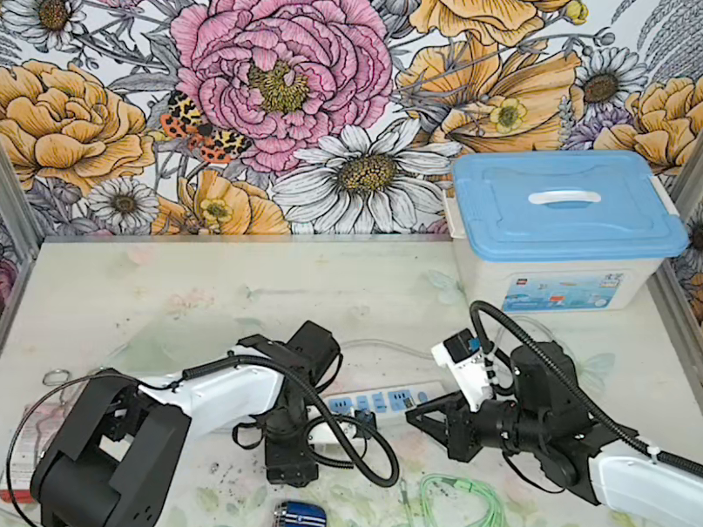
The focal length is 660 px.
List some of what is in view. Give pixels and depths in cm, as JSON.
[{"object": "blue lidded storage box", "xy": [531, 231], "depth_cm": 101.6}]
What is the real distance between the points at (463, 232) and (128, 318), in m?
0.574
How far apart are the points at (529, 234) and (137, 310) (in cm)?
65.7
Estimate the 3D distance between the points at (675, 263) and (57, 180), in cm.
114.9
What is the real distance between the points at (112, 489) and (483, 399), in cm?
45.5
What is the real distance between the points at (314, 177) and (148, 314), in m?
0.378
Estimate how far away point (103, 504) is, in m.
0.513
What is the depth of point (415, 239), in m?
1.294
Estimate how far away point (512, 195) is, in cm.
105.9
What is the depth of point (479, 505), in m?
0.918
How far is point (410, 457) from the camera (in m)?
0.961
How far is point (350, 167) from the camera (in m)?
1.171
